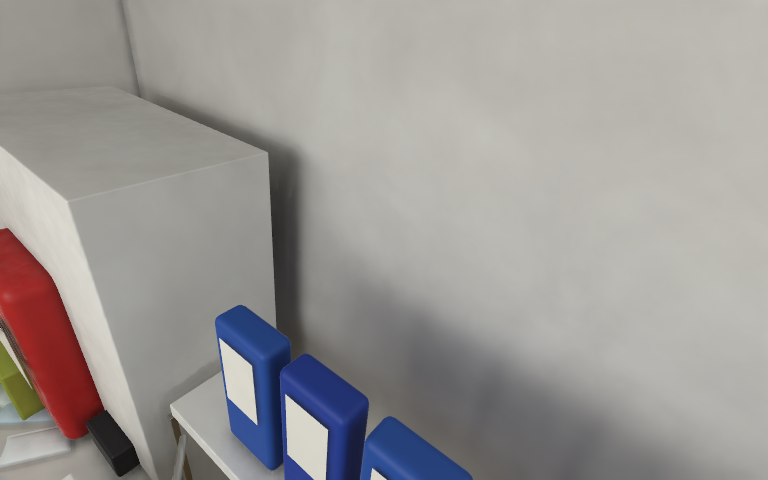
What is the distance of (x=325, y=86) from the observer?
1.171 meters

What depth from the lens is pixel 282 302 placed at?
1.757 meters

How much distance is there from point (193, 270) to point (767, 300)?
1.268 meters

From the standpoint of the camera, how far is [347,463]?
784 mm

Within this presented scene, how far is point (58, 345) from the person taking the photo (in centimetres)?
128.0

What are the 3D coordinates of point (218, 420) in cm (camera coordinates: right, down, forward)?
(-46.5, 50.7, 113.8)

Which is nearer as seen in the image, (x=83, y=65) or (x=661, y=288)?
(x=661, y=288)

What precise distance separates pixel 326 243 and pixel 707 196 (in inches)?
41.47

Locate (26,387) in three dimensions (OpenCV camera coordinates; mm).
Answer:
(-1308, 540, 1482)

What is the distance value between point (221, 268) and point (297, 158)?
17.21 inches

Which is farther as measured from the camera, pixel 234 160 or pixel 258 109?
pixel 258 109

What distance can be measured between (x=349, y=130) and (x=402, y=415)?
1.041 meters

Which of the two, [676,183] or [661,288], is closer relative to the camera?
[676,183]

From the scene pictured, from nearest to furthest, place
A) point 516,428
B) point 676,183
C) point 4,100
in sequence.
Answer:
point 676,183
point 516,428
point 4,100

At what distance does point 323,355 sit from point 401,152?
3.263 ft

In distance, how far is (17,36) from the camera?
4.874ft

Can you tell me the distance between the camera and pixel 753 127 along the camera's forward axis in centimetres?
64.8

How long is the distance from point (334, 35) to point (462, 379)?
1.061 meters

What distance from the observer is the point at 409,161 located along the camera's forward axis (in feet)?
3.553

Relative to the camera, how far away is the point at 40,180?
0.880 metres

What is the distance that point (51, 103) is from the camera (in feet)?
4.443

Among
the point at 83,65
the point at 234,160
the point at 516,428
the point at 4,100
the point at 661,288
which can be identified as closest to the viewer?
the point at 661,288

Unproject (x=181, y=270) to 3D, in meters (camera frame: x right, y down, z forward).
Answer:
(-0.543, 0.082, 1.086)
